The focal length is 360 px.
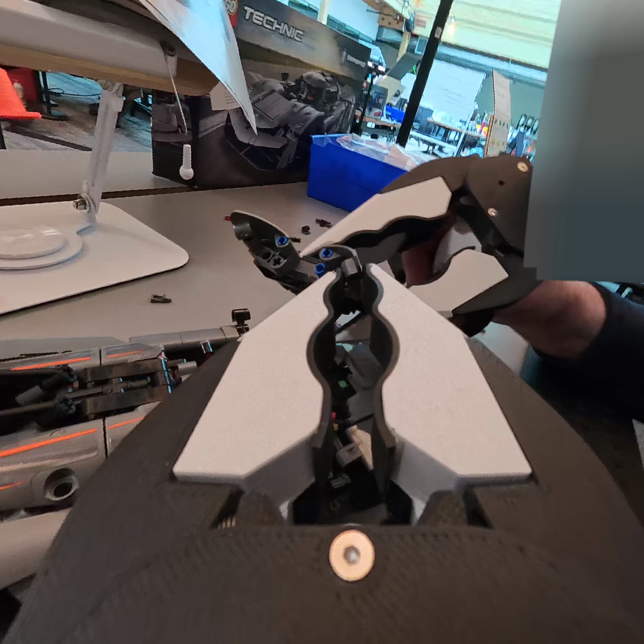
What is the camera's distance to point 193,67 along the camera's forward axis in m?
0.313

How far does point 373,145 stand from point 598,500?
643mm

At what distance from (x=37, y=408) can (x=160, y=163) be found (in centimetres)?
51.3

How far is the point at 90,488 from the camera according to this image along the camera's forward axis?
67 mm

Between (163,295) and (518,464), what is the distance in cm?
31.4

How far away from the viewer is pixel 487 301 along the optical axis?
18.0 cm

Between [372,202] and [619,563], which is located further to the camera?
[372,202]

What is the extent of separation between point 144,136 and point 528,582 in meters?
3.981

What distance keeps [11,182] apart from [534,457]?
562mm

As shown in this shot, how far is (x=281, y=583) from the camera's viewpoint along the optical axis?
0.049 meters

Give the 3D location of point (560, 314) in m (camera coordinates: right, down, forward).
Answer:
(0.195, -0.007, 0.271)

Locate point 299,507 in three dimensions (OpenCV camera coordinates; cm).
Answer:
(-0.8, 7.6, 15.2)

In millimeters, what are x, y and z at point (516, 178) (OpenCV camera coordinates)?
(119, -87, 201)

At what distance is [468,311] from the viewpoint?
178 mm

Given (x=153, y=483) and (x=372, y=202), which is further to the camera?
(x=372, y=202)

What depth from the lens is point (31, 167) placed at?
18.85 inches

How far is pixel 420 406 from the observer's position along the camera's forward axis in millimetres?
75

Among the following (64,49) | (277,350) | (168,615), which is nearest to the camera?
(168,615)

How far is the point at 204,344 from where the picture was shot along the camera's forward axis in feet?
0.681

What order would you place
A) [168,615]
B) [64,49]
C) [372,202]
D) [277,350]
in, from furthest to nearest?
[64,49], [372,202], [277,350], [168,615]

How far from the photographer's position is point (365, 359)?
0.232 m

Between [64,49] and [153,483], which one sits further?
[64,49]

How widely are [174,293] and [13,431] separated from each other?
0.209 metres
